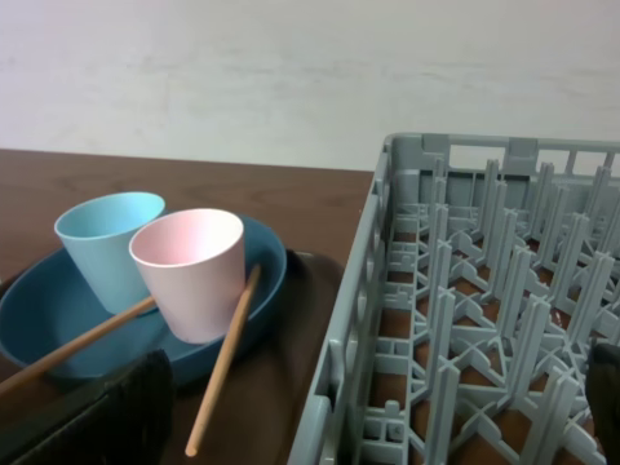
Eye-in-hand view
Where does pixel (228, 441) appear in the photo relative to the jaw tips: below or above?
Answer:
below
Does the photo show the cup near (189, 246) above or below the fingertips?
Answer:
above
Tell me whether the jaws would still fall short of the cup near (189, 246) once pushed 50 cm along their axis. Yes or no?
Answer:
no
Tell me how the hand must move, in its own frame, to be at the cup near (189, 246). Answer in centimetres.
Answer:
left 14.4, down 7.6, forward 22.0
